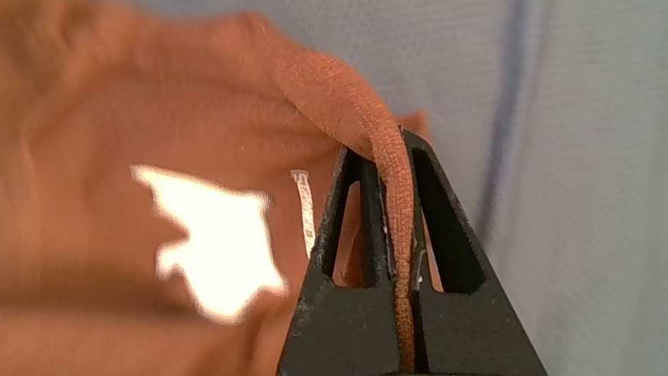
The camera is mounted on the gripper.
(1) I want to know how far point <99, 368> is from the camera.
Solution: 24.4 cm
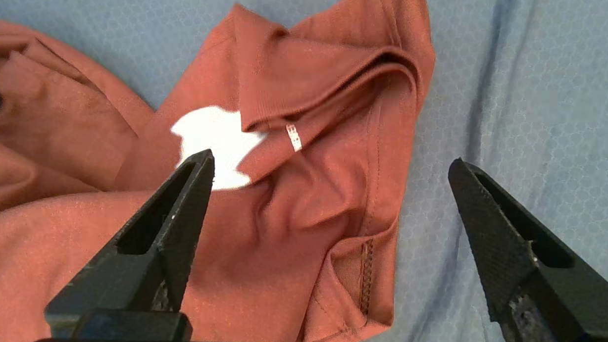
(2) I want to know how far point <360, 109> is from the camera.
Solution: 19.9 cm
